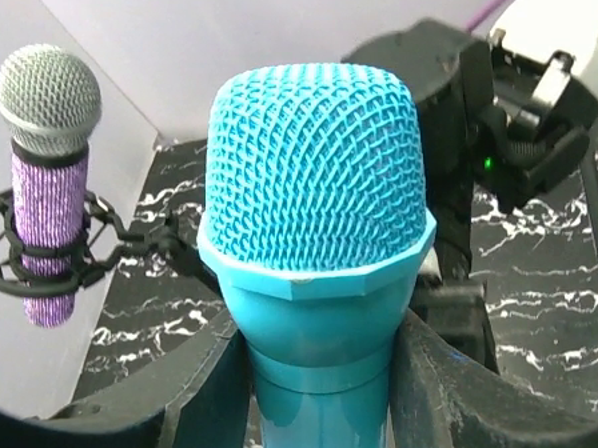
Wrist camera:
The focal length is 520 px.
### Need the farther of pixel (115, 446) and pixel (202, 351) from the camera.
pixel (202, 351)

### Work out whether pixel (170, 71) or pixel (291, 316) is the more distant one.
pixel (170, 71)

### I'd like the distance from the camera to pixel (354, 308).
~4 inches

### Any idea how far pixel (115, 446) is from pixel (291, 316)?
~2 inches

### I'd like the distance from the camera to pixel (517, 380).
~20 inches

